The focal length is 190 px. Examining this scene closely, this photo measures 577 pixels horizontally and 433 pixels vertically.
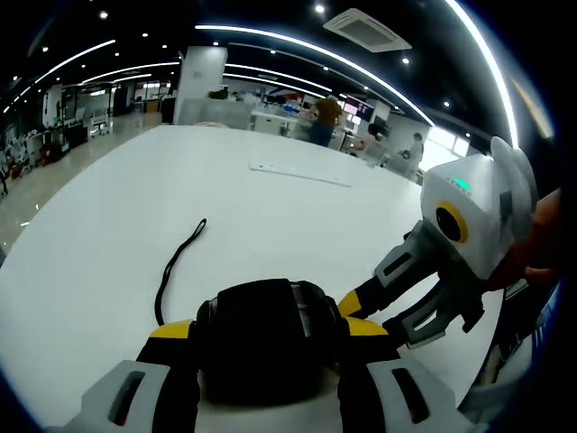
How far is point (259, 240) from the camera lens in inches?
9.49

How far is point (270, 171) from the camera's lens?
45.0cm

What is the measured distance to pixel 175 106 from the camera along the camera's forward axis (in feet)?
12.770

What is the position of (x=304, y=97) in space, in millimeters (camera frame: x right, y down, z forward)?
(880, -4215, 5138)

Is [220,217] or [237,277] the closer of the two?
[237,277]

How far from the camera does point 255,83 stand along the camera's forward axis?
4.878 m

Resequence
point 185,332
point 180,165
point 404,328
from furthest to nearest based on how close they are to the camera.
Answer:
point 180,165 > point 404,328 > point 185,332

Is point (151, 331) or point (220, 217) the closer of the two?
point (151, 331)

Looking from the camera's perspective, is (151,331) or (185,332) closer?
(185,332)

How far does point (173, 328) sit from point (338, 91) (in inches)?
283.02

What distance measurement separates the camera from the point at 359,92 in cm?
498.2

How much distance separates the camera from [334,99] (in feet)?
7.701

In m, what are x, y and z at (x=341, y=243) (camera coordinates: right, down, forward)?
(0.098, 0.023, 0.281)

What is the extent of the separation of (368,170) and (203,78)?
17.133 feet

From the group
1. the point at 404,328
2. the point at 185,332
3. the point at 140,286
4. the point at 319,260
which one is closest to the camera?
the point at 185,332

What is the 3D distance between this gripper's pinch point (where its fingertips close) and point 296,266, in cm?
10.8

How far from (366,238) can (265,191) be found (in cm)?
20.4

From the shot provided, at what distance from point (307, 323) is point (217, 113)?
3.784ft

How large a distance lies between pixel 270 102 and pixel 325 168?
552.9 cm

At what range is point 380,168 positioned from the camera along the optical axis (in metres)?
1.108

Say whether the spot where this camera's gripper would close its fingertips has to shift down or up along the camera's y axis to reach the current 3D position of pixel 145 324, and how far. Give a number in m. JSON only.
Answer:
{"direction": "down", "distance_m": 0.022}

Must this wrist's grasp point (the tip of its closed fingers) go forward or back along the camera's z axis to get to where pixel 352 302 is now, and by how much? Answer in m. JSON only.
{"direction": "forward", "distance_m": 0.029}

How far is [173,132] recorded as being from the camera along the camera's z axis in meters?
0.637

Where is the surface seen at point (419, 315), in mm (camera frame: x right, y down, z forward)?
(100, 61, 96)

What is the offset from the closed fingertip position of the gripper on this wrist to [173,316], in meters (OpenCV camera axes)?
(-0.092, 0.017, 0.018)

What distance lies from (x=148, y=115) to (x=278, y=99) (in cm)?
390.6

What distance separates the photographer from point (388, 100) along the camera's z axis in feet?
14.558
